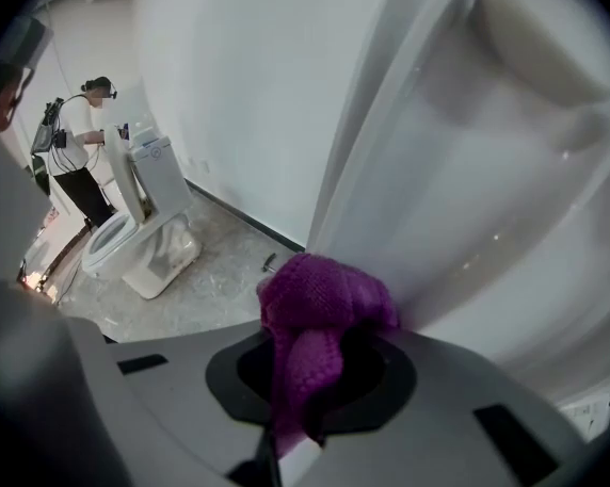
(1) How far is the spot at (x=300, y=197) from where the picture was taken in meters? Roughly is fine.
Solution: around 0.68 meters
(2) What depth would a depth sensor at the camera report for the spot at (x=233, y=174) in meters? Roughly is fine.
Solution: around 0.87 meters
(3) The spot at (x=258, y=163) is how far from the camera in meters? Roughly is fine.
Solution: around 0.69 meters
